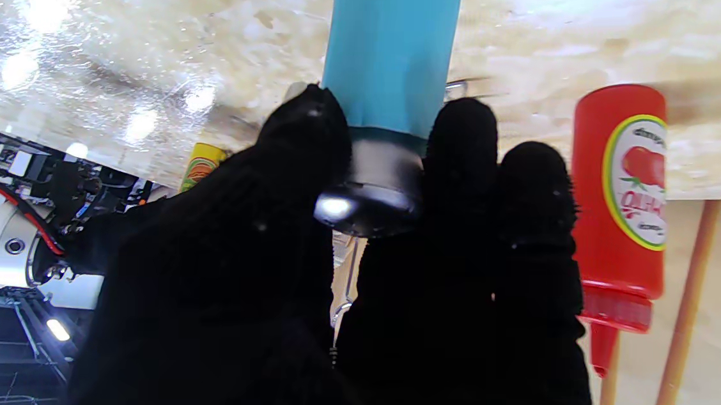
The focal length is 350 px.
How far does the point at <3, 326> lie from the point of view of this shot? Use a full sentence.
The range from the camera to the point at <3, 326> is 179.1 inches.

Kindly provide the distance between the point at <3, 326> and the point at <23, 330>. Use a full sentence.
The point at <3, 326> and the point at <23, 330> sit about 9.3 inches from each other.

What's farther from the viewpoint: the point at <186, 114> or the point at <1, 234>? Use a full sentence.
For the point at <186, 114> versus the point at <1, 234>, the deeper object is the point at <186, 114>.

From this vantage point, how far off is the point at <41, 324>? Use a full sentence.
The distance between the camera and the point at <41, 324> comes out to 194.0 inches.

